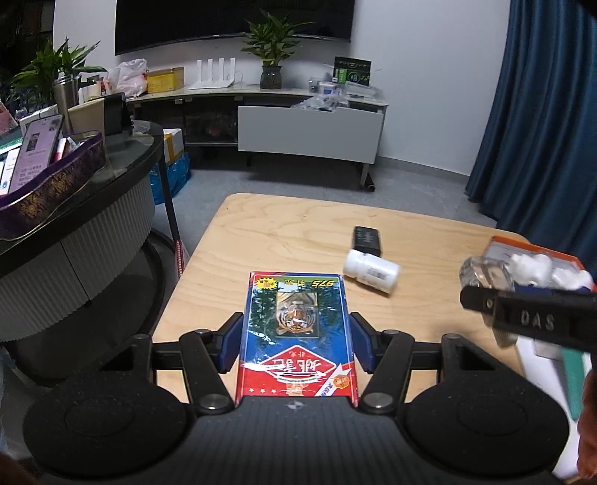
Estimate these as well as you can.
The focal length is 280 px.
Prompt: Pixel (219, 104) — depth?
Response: roughly 46.5 in

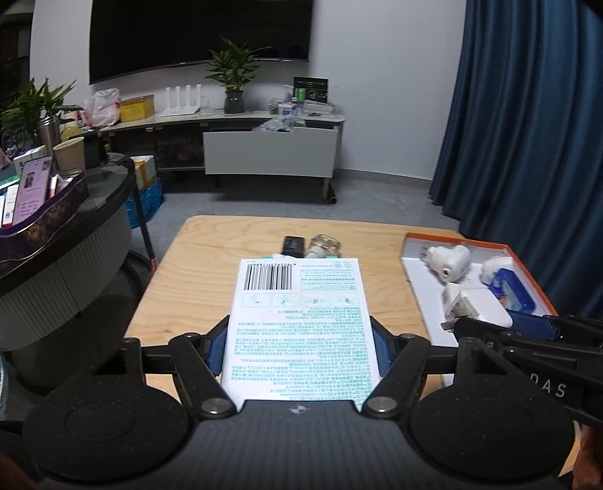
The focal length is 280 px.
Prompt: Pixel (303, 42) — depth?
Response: roughly 48.1 in

